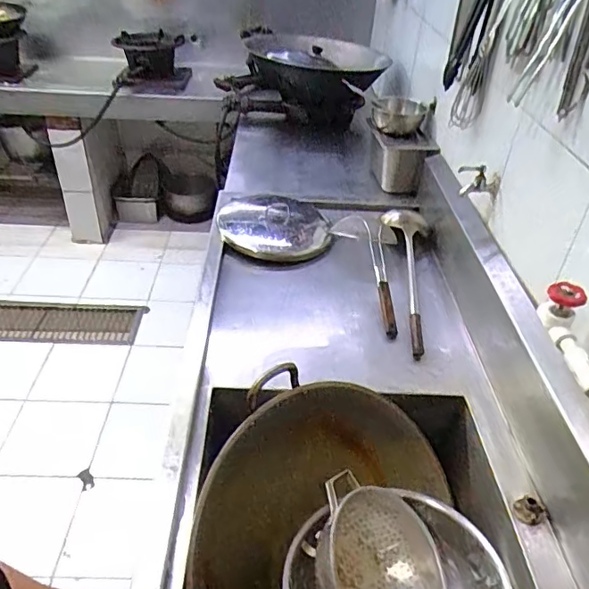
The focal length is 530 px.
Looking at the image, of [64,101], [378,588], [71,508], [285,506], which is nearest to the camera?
[378,588]

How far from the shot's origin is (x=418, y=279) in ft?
4.110

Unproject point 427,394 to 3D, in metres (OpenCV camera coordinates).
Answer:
(0.244, 0.184, 0.961)

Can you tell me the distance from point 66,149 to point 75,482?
62.26 inches

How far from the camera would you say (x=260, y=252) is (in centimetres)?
132.6

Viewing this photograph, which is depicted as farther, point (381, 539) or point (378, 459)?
point (378, 459)

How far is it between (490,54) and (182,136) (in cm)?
193.7

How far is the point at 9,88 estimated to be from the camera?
2369mm

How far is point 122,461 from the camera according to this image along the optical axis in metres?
1.691

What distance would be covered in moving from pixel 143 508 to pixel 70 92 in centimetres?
190.4

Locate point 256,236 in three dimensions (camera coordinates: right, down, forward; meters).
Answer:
(-0.098, -0.151, 1.354)

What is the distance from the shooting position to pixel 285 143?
2181mm

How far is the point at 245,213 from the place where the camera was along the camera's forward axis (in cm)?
148.1

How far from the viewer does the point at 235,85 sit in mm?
2485

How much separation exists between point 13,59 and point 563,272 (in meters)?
2.512

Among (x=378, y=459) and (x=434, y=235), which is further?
(x=434, y=235)

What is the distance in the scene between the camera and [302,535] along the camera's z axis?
83.1cm

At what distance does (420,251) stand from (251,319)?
1.686 ft

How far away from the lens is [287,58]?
222.1 centimetres

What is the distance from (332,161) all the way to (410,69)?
606 mm

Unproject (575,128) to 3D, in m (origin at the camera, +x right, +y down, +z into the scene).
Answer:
(0.444, -0.263, 0.831)

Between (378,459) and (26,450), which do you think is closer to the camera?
(378,459)

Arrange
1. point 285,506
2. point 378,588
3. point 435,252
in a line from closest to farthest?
point 378,588
point 285,506
point 435,252
